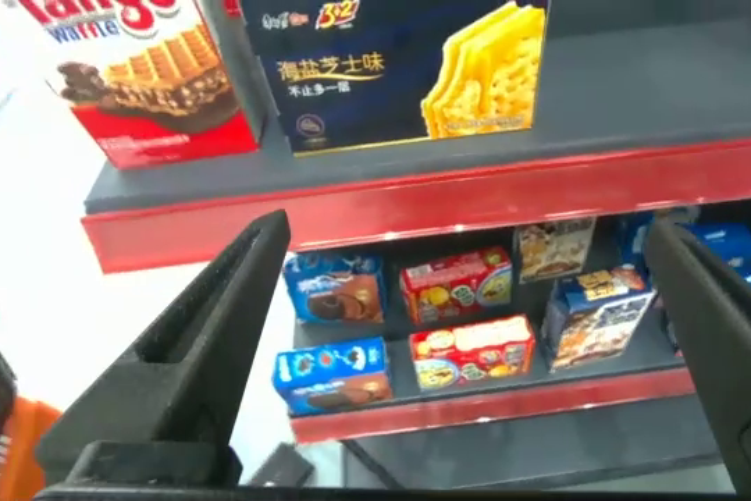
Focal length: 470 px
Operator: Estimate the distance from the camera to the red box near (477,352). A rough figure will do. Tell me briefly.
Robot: About 0.59 metres.
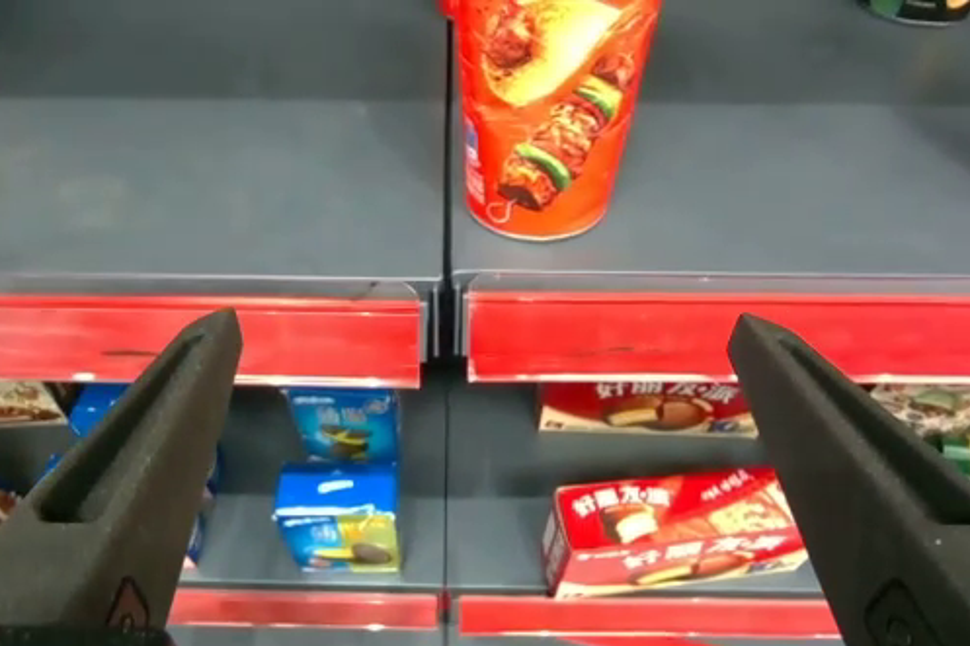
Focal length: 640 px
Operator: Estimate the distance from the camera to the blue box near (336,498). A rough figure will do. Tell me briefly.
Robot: About 0.49 metres.
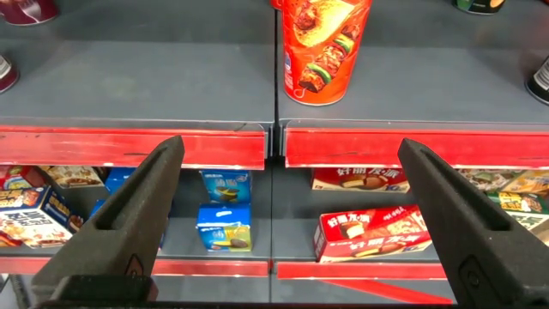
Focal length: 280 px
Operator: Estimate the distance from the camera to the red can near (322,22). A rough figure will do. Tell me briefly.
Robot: About 0.22 metres.
